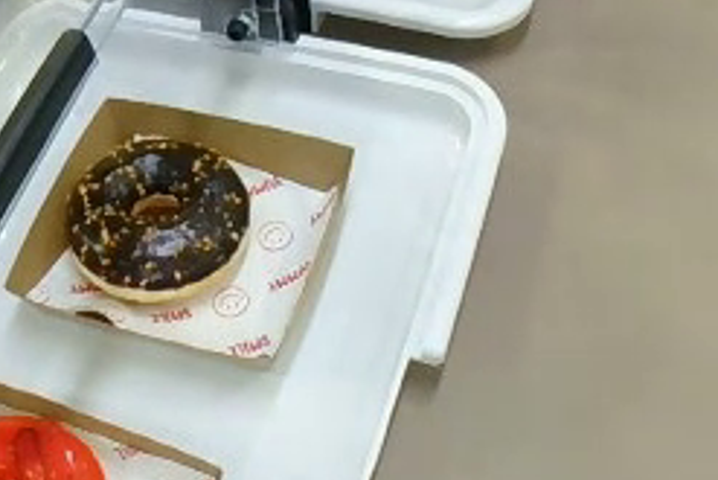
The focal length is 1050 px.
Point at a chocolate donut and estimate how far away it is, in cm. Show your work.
Pixel: (161, 208)
Edge pixels: (68, 219), (248, 219)
Apparent span = 248 - 68 = 180 px
True span ≈ 9.1 cm
Distance = focal length × true span / apparent span = 1050 × 9.1 / 180 = 53.1 cm
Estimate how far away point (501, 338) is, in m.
0.502
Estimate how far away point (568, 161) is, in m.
0.553
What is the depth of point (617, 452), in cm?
46.6
